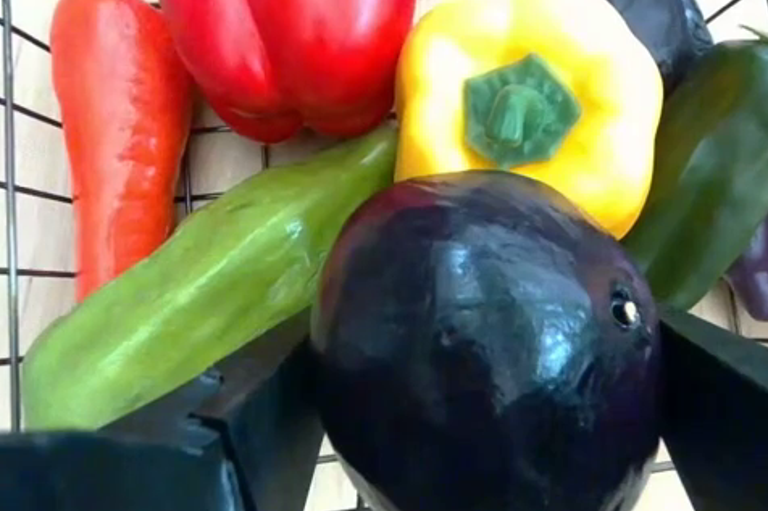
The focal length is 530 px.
A gripper starting at the camera moves straight at a fixed speed. Which of the round dark purple eggplant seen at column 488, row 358 or the small red pepper seen at column 291, row 24 takes more time to reach?
=> the small red pepper
Suppose the round dark purple eggplant is centered in the frame; which way should the camera turn to center the small red pepper seen at column 291, row 24 instead, left or right?
=> left
If this photo were turned upside down, would the round dark purple eggplant show up to the right or left of the small red pepper seen at column 291, row 24?
=> left
